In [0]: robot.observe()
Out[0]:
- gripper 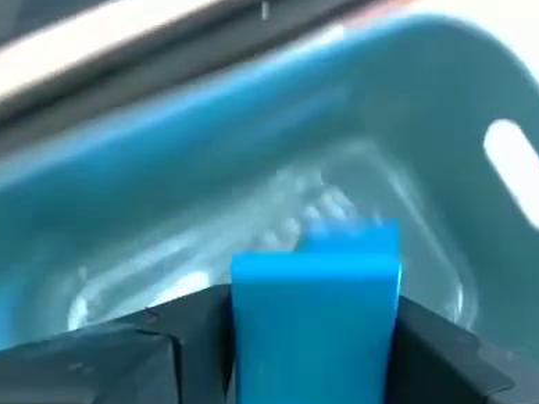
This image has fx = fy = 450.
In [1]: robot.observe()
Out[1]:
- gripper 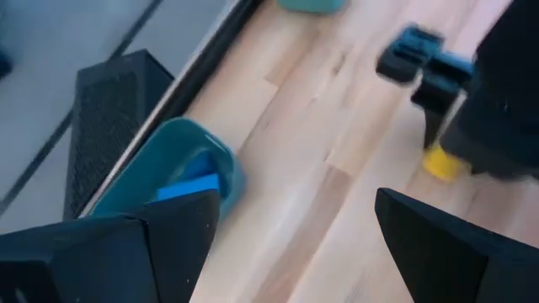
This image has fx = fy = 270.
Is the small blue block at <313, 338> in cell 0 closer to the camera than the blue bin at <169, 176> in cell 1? yes
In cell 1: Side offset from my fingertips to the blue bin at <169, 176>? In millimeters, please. left by 133 mm
